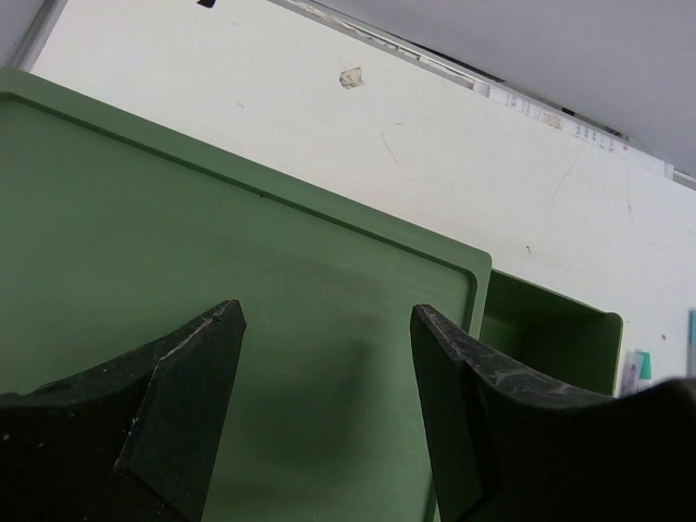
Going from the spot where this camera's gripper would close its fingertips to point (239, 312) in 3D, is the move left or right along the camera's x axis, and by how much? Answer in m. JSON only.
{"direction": "left", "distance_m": 0.030}

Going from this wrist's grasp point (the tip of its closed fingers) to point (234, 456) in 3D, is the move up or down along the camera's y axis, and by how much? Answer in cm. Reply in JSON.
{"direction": "down", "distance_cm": 4.7}

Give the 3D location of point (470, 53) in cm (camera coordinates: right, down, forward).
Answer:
(15.6, -25.3, 50.7)

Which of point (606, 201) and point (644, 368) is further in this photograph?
point (606, 201)

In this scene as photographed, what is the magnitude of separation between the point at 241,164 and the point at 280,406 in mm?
89

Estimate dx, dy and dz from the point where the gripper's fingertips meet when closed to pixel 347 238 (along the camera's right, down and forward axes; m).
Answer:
(0.008, -0.027, 0.020)

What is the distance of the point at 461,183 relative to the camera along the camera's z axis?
460mm

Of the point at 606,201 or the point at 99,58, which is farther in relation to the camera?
the point at 606,201

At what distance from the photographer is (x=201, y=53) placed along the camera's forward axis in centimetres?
40.5

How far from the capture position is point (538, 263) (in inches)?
18.43

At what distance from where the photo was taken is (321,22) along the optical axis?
0.461m

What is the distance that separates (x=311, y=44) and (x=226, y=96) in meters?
0.112

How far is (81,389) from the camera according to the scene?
7.4 centimetres

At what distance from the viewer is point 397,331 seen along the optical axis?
167 millimetres

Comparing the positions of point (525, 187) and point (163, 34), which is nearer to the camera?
point (163, 34)

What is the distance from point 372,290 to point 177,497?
0.318 ft

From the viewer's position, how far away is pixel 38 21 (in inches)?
14.96

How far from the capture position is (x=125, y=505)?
0.251 ft

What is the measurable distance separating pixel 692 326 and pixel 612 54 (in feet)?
1.100

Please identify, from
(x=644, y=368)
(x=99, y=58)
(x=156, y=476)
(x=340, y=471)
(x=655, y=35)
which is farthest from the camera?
(x=644, y=368)

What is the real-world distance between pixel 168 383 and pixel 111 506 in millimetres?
24

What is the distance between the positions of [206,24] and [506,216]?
0.367 meters

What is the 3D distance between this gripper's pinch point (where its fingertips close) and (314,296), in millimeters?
13

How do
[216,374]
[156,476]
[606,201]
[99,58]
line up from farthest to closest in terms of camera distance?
1. [606,201]
2. [99,58]
3. [216,374]
4. [156,476]

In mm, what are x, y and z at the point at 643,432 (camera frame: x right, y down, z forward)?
(28, 15, 39)

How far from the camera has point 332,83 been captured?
17.34 inches

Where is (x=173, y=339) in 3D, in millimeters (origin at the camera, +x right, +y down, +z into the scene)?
(-42, 19, 107)
